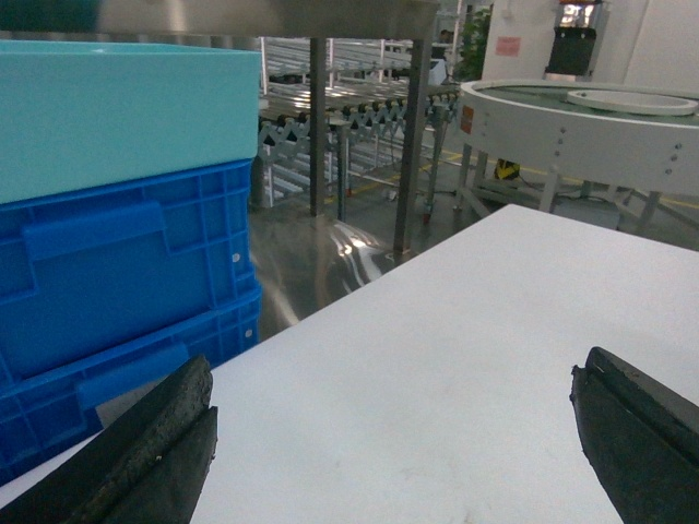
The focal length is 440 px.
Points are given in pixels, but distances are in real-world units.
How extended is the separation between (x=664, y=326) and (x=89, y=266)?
0.685 m

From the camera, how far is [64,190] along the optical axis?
0.345 meters

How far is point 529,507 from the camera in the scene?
345 mm

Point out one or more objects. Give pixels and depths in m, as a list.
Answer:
- white table [437,360]: 0.509 m
- large teal box [120,116]: 0.350 m

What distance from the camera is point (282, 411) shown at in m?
0.430

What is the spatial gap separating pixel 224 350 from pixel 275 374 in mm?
87

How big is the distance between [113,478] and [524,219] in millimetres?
931

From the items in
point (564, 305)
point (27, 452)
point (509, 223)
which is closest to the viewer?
point (27, 452)

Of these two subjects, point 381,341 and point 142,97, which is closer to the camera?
point 142,97

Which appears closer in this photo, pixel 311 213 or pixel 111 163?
pixel 111 163

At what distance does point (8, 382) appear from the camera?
0.375m

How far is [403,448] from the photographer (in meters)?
0.394

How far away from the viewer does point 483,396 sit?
45.7 cm

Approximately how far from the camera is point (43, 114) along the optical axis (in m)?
0.315

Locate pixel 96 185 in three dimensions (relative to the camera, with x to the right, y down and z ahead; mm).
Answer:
(-215, -72, 359)

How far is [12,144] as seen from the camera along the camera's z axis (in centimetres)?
31.1

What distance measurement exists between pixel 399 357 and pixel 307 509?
0.692ft

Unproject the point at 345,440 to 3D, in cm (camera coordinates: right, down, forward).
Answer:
(-1.3, 15.2, 39.9)
